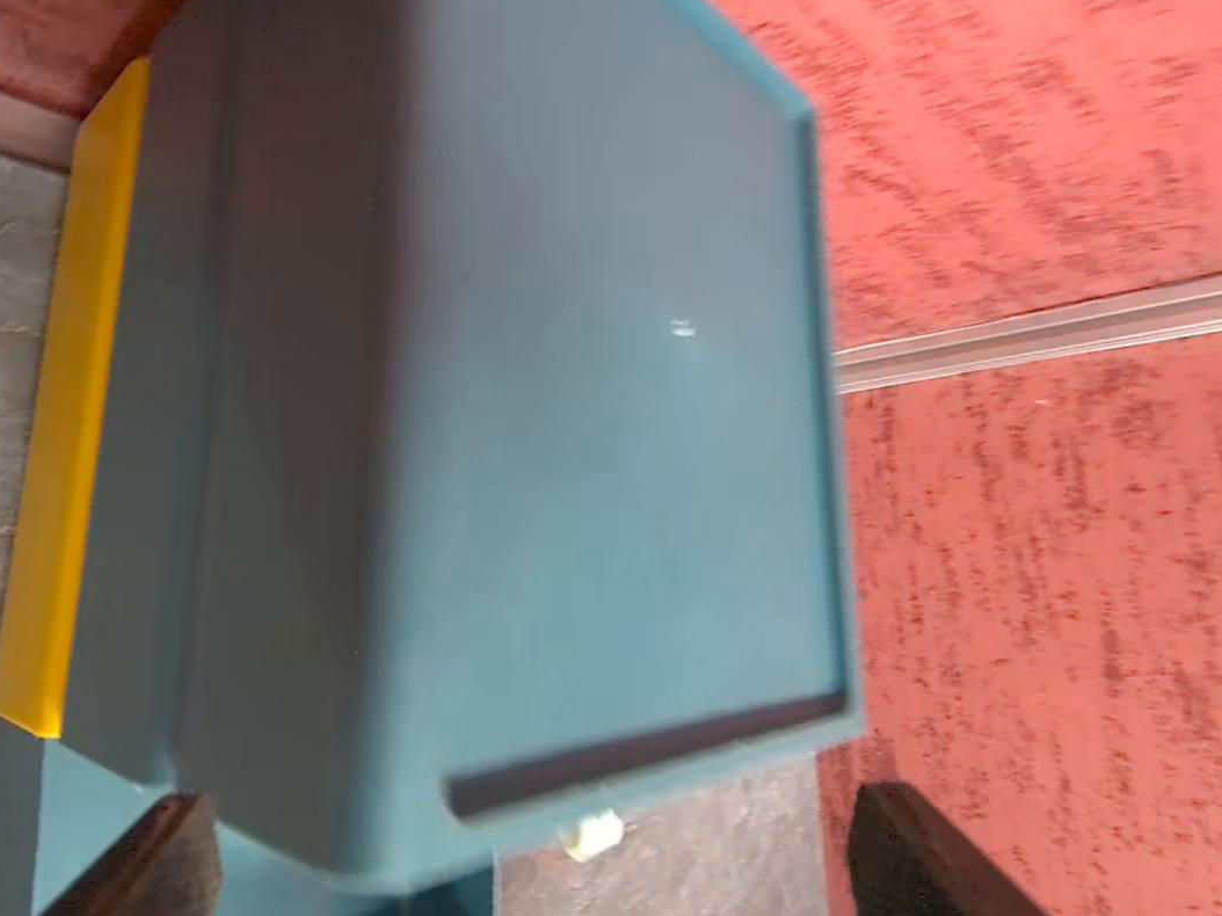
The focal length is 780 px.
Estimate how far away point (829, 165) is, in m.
0.39
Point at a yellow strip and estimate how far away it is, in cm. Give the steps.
Location: (99, 198)
Opposite edges: (23, 728), (111, 87)
Size in the image = √((111 − 23)² + (728 − 87)²) = 647 px
Physical size ≈ 19.7 cm
Distance = focal length × physical size / size in the image = 780 × 19.7 / 647 = 23.7 cm
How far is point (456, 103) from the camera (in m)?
0.15
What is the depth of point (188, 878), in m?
0.09
